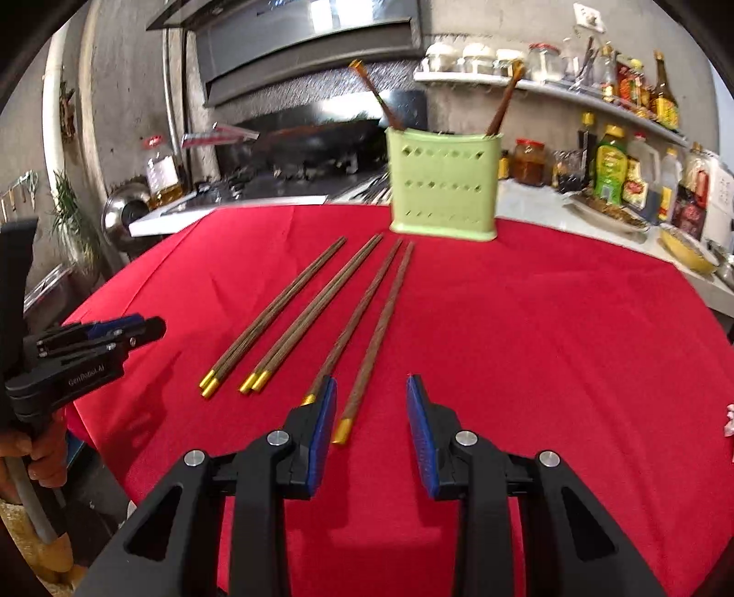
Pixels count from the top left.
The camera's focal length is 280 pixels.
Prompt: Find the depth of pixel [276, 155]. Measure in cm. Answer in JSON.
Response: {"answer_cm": 59.1}

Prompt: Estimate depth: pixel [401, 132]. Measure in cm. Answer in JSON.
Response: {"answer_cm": 28.1}

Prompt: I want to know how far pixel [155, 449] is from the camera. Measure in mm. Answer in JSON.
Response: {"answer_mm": 133}

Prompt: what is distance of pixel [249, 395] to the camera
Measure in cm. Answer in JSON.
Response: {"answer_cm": 17.1}

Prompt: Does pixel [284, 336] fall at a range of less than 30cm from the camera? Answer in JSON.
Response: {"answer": true}

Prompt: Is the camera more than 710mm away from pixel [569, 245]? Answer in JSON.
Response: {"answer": false}

